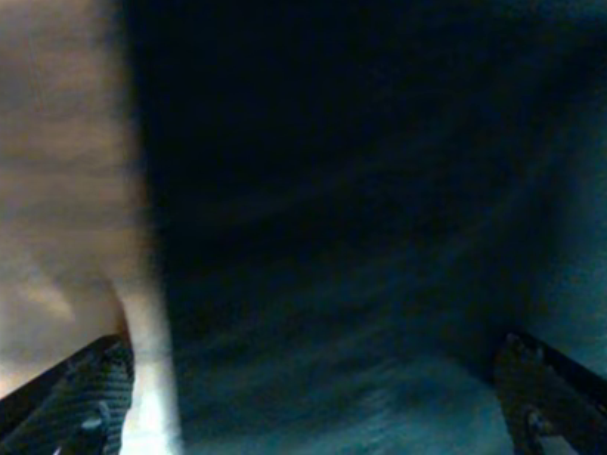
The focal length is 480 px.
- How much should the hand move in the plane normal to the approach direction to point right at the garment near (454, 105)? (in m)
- You'd move 0.028 m right and 0.046 m up.
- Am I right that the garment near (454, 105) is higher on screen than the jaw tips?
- Yes.
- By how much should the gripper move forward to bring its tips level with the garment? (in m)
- 0.019 m.
